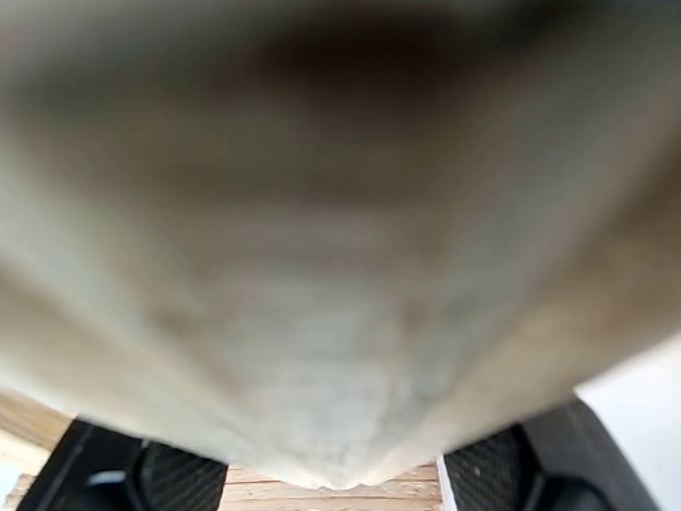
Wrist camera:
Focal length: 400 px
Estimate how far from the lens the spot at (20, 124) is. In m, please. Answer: 0.035 m
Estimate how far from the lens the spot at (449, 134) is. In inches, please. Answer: 1.5 in
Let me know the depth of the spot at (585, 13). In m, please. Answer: 0.035 m
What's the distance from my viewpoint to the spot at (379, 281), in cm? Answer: 4.4 cm
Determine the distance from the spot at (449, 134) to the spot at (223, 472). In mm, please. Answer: 77 mm
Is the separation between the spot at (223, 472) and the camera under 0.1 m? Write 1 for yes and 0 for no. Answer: 1
